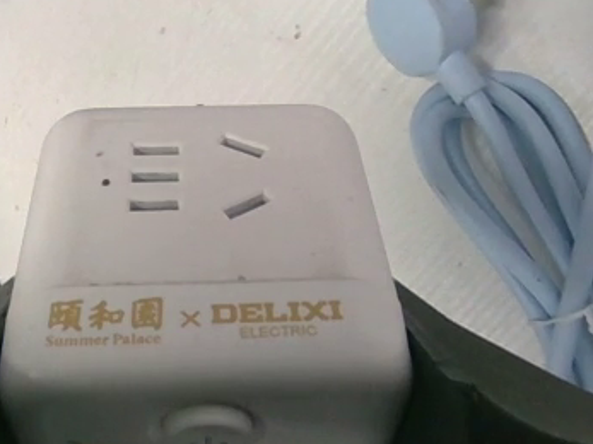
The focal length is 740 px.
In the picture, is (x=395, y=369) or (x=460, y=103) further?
(x=460, y=103)

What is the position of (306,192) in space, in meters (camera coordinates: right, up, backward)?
(0.001, 0.005, -0.112)

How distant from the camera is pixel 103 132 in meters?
0.120

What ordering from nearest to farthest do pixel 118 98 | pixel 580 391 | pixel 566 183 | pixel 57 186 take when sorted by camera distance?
pixel 580 391, pixel 57 186, pixel 566 183, pixel 118 98

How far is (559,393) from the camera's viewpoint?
0.087 metres

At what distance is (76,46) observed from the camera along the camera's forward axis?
0.358m

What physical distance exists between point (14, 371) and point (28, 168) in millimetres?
313

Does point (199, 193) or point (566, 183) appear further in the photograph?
point (566, 183)

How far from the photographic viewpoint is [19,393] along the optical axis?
0.090 meters

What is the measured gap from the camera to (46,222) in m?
0.105

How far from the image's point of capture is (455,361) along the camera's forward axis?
0.096 metres

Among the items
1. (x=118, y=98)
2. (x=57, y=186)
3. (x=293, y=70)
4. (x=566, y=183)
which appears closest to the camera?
(x=57, y=186)

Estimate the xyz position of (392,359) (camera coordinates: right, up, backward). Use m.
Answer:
(0.012, -0.017, -0.096)

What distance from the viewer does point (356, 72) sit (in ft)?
0.943

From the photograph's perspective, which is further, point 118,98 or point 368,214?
point 118,98

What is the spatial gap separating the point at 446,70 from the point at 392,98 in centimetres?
3.7

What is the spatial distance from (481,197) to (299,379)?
0.532ft

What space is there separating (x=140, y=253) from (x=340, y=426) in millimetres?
36

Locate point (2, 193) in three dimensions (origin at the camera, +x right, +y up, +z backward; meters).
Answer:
(-0.163, 0.016, -0.390)

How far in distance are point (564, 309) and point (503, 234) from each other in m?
0.032

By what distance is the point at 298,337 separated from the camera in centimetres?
9.4

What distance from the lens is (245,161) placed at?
0.382 ft

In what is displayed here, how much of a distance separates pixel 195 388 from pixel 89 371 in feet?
0.044
